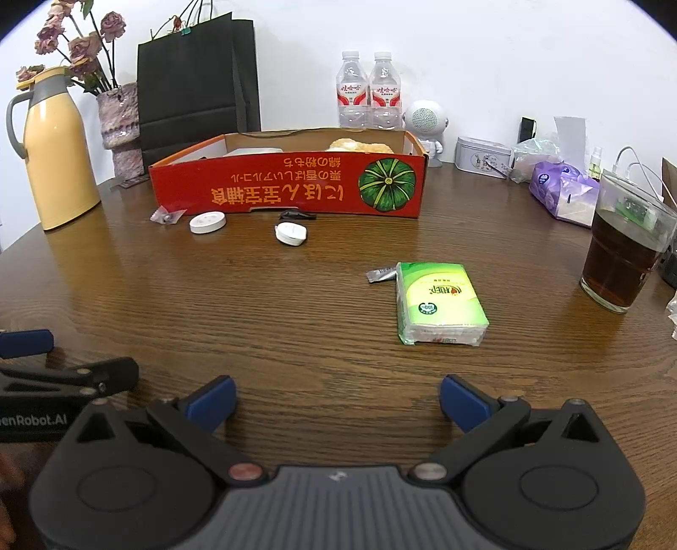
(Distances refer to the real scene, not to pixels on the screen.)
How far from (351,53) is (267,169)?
1.233 feet

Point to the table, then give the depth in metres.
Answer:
(296, 339), 0.186 metres

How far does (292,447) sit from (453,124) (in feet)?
2.151

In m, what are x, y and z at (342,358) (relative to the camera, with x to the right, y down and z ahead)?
(0.001, 0.030, 0.174)

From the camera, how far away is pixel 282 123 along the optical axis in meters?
0.592

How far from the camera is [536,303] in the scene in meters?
0.215

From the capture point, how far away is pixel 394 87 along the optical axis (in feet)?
1.563

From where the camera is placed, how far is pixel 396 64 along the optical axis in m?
0.484

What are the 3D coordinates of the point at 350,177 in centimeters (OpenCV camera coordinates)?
(1.0, -13.0, 30.4)

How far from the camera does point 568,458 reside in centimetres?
5.0

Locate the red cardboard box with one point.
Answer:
(288, 186)

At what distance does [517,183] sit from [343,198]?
393mm

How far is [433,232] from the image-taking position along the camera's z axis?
30.4cm

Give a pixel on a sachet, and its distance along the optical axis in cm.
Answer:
[381,275], 23.4 cm

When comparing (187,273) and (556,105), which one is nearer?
(187,273)

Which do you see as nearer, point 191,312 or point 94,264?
point 191,312

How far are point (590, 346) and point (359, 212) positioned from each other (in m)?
0.260

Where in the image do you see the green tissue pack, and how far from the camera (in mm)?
[438, 303], 181 mm

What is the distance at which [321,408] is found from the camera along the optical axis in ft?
0.489

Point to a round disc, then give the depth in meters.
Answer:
[207,222], 0.305 meters

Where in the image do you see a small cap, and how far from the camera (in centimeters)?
(291, 234), 27.2 centimeters

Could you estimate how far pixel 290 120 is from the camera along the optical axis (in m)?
0.587

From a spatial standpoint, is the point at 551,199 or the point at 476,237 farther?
the point at 551,199
